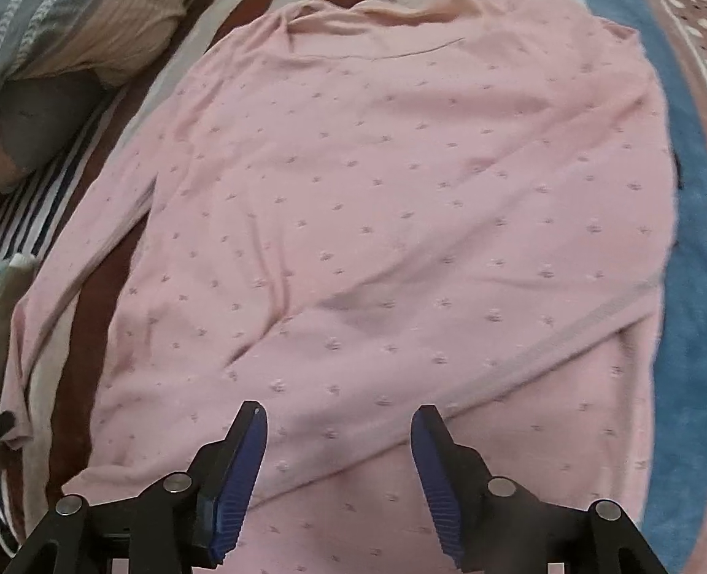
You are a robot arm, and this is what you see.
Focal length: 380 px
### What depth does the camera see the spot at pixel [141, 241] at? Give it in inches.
11.1 in from the camera.

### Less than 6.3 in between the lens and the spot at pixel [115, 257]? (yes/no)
No

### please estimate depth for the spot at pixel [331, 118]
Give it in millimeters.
Approximately 247 mm.

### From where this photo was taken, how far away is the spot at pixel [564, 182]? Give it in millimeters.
About 176 mm.

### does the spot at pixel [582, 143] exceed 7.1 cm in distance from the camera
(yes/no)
Yes

